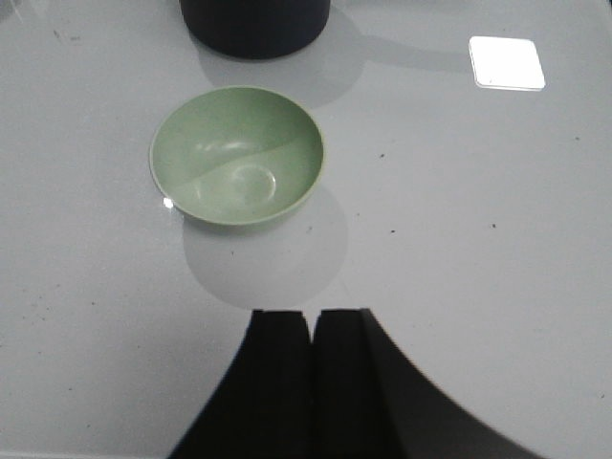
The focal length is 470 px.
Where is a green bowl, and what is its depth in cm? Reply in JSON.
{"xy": [236, 157], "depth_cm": 43.5}
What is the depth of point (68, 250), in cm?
37.6
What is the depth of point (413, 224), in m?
0.402
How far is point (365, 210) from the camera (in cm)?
40.7
